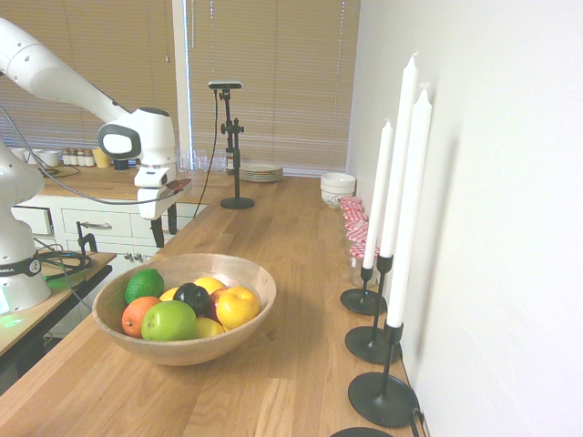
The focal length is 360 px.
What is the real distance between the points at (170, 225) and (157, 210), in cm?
15.1
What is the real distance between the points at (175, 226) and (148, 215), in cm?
16.7
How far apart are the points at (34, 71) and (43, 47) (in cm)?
6.8
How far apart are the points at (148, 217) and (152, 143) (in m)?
0.18
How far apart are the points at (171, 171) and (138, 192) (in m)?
0.10
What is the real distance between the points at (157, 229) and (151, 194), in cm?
11.4
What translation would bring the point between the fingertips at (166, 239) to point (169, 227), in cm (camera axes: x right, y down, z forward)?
0.0, -3.5, 3.0
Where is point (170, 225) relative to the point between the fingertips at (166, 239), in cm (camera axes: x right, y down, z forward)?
0.3, -4.0, 2.8
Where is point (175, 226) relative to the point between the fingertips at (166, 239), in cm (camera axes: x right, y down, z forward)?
1.5, -3.7, 3.1
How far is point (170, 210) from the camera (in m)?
1.00
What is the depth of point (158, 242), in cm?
94.0
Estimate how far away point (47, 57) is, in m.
0.81
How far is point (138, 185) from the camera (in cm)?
84.6
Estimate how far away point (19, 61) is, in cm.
78.2
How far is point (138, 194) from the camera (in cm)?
84.8
